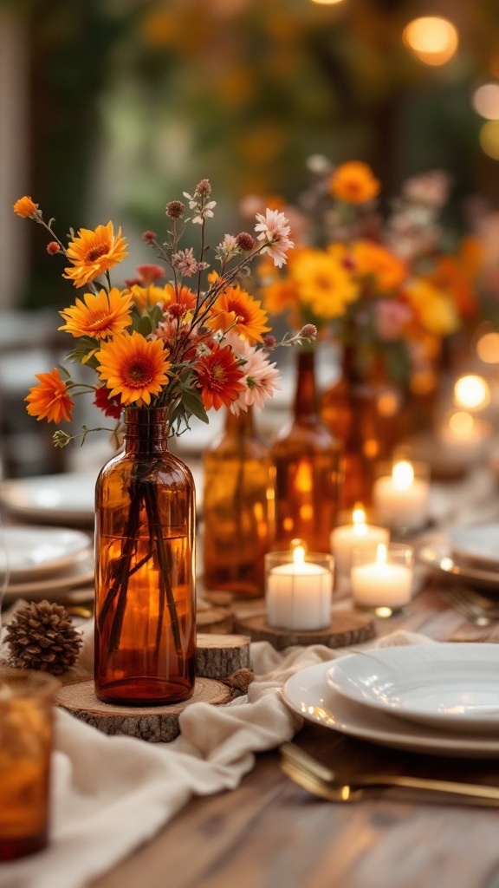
1. The wood slice coaster at [137, 715] or pixel [234, 582]: which one is nearer the camera?
the wood slice coaster at [137, 715]
2. The white tealight candle at [299, 594] or the tall brown bottle at [307, 468]: which one is nearer the camera?
the white tealight candle
3. The amber glass bottle vase at [145, 570] or pixel [304, 284]: which one is nearer the camera?
the amber glass bottle vase at [145, 570]
4. Looking at this photo, what's the depth of pixel [372, 496]? Use m. A rough figure will do.
2.1 m
5. Range to pixel [358, 456]? Use m. A rough figure will do.
2.1 m
6. What's the spatial distance between the tall brown bottle at [307, 468] and the white tealight candle at [299, 594]? Use m. A rough figure will do.
0.3 m
7. Estimate the distance that separates the amber glass bottle vase at [145, 570] and the wood slice coaster at [137, 715]. Use m. A rough figure will do.
0.1 m
